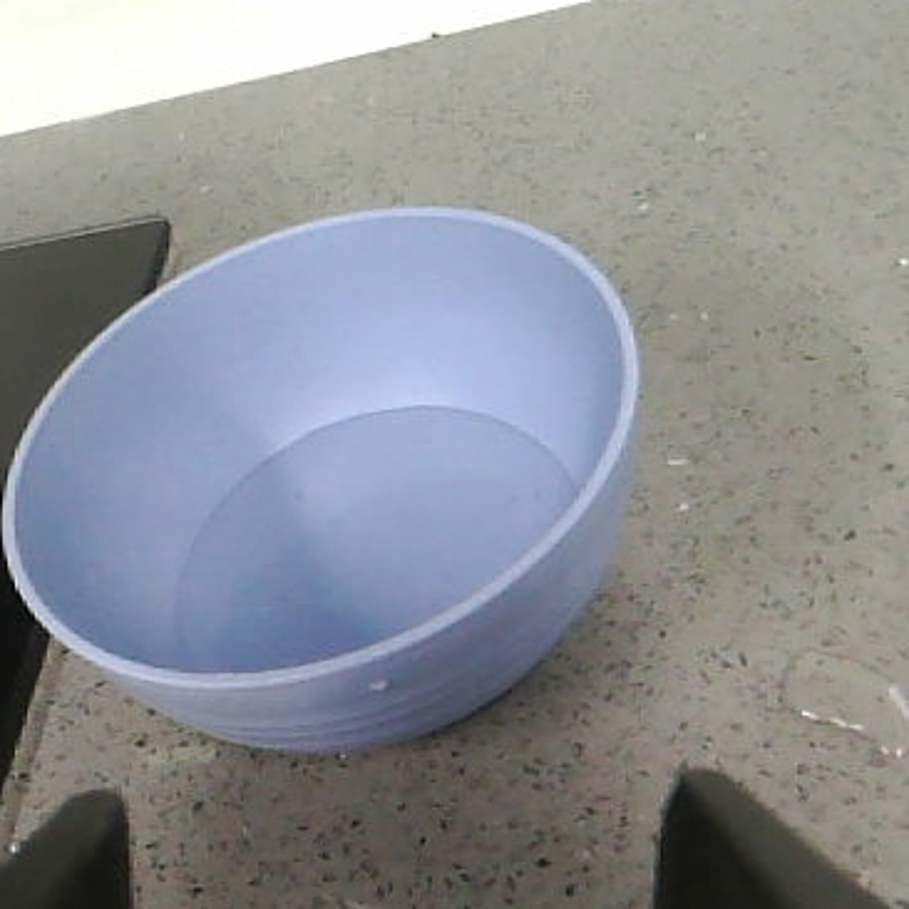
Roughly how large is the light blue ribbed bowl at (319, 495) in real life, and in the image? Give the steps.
Real size ≈ 14.3 cm
Edges: (8, 480), (629, 480)
Size in pixels = 629 - 8 = 621 px
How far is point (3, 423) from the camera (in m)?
0.421
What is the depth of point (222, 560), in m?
0.333
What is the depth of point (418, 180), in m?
0.460
